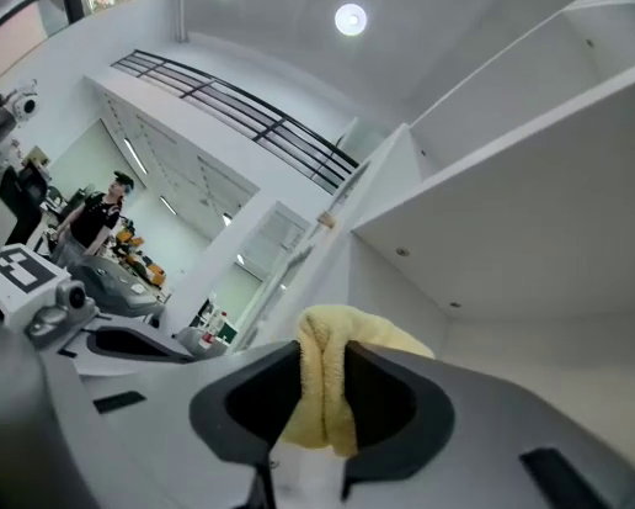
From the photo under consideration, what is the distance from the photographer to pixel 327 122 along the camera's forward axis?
288.0 centimetres

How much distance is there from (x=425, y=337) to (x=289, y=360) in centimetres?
23.4

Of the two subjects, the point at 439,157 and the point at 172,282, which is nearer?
the point at 439,157

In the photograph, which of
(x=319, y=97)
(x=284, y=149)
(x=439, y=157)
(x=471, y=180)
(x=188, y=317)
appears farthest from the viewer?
(x=319, y=97)

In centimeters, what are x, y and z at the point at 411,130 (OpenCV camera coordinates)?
(20.1, -26.8, 32.7)

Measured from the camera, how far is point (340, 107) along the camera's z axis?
9.726 feet

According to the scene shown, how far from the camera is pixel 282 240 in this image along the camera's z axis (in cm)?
283.9

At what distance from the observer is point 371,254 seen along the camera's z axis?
0.716 ft

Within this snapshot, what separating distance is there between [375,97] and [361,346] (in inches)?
148.50

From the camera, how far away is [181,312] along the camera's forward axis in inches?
49.26

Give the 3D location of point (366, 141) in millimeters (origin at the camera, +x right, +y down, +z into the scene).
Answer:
(954, -2256, 3277)

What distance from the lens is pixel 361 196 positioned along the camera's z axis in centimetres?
23.3

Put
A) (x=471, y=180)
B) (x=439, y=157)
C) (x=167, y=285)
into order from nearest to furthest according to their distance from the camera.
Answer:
(x=471, y=180), (x=439, y=157), (x=167, y=285)

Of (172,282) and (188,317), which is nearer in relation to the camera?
(188,317)

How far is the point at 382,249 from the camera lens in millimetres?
210

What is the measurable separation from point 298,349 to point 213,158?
2.279 meters

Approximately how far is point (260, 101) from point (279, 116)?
0.431 m

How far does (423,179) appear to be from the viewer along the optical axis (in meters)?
0.306

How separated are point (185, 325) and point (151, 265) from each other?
6.066 meters

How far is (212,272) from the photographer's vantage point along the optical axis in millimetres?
1428

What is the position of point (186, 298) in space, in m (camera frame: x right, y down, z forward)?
(-1.042, 0.353, 1.295)

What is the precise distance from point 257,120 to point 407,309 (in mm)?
2958
